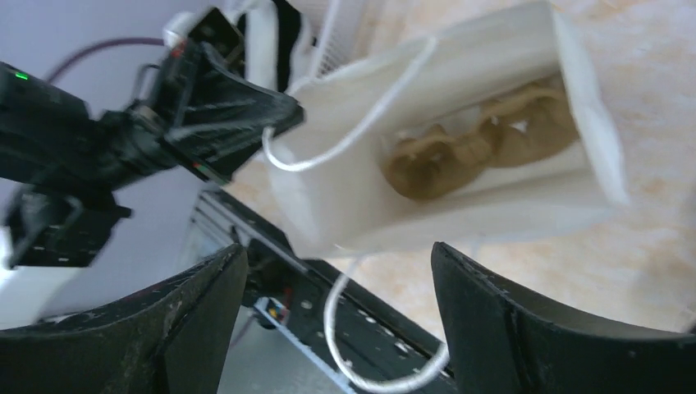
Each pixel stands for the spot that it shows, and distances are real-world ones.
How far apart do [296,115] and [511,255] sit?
340 millimetres

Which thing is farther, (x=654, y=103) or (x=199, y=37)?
(x=654, y=103)

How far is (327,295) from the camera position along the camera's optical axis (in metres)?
0.590

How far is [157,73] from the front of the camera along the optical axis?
25.8 centimetres

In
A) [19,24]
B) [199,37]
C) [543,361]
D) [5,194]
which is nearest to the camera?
[543,361]

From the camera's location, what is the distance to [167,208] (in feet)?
2.541

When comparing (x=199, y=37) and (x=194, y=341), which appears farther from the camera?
(x=199, y=37)

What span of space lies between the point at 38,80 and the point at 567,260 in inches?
20.18

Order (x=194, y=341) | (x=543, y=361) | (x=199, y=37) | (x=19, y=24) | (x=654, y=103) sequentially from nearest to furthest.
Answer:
(x=543, y=361)
(x=194, y=341)
(x=199, y=37)
(x=654, y=103)
(x=19, y=24)

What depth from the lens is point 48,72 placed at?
53.6 cm

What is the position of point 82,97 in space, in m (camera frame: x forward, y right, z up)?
(0.578, -0.439, 0.168)

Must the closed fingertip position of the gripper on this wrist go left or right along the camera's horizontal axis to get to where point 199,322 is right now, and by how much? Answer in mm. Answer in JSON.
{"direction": "left", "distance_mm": 37}

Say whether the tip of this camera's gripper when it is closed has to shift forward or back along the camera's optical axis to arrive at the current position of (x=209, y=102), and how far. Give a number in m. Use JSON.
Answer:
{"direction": "forward", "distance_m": 0.098}

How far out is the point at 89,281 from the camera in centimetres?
70.6

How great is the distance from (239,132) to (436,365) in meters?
0.412

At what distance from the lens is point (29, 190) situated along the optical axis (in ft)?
0.953

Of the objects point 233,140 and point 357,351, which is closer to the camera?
point 233,140

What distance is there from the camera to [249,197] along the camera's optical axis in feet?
2.376

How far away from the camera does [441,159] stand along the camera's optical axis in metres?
0.449

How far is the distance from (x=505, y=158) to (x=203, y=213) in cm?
64.9

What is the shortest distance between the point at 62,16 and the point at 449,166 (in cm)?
60.4

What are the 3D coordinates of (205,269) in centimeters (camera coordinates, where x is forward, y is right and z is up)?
(10.7, -4.3, -2.1)

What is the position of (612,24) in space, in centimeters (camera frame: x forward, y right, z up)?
(39.3, 29.7, 19.7)

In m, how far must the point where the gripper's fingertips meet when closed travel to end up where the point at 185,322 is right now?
0.072

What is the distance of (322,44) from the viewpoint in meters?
0.499

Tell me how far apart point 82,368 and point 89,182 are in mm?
287

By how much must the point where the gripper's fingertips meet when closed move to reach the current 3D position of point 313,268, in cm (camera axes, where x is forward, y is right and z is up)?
(47.2, -5.8, -9.9)
